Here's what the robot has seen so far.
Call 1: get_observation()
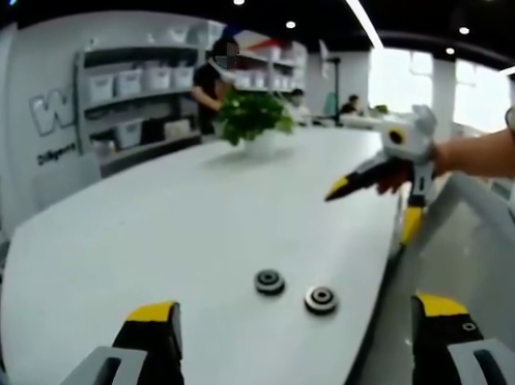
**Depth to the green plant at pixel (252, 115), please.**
84 cm.

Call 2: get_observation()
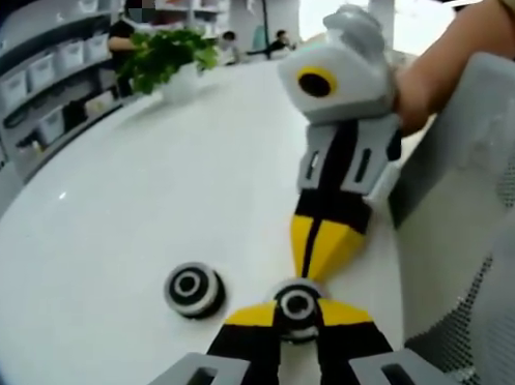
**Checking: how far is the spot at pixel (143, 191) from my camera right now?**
28 cm.

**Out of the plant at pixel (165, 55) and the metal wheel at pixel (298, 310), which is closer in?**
The metal wheel.

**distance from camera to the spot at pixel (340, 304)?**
9 cm.

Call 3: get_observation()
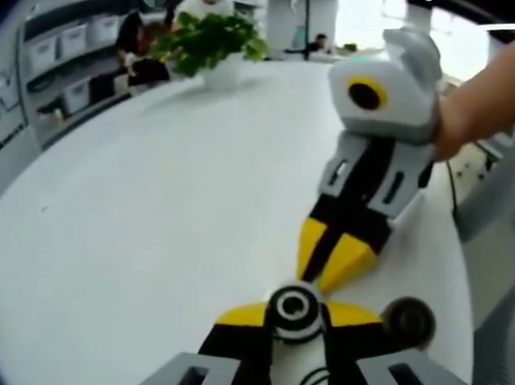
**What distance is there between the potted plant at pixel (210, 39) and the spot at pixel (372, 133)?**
62 cm.

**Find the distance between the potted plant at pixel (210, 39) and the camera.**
54 cm.

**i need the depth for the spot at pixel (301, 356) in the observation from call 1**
19 cm.

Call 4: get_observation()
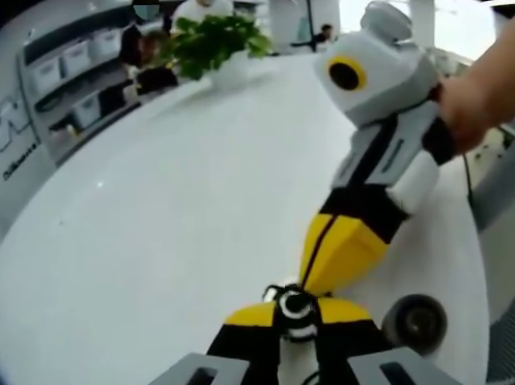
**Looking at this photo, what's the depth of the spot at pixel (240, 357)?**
6 cm.

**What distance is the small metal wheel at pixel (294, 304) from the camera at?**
12 cm.

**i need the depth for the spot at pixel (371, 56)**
10 cm.

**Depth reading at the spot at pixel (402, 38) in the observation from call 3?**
9 cm.

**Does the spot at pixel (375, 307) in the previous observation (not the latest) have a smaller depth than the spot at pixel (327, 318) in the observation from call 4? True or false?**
False.

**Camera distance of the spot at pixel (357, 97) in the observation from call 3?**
12 cm.

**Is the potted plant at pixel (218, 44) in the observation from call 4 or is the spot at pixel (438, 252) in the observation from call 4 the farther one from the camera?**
The potted plant at pixel (218, 44) in the observation from call 4.

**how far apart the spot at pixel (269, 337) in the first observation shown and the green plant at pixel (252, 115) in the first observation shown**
78 cm.

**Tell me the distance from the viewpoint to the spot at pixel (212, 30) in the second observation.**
297 cm.

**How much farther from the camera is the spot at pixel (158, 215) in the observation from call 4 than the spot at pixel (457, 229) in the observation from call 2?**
12 cm.

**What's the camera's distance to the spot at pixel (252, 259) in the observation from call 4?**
17 cm.

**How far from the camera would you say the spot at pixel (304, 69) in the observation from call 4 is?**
79 cm.

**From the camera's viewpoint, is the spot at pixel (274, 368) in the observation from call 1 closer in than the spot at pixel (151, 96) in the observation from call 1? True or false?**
True.

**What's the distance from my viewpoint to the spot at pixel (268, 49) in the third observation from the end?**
167 cm.

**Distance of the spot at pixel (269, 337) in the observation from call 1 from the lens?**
23 cm.

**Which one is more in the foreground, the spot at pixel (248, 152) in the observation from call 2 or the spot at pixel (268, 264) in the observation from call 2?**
The spot at pixel (268, 264) in the observation from call 2.

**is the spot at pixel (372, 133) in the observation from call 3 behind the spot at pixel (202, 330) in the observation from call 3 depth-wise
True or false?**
True.

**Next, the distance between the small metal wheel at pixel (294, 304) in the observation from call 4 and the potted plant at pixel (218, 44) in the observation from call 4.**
69 cm.

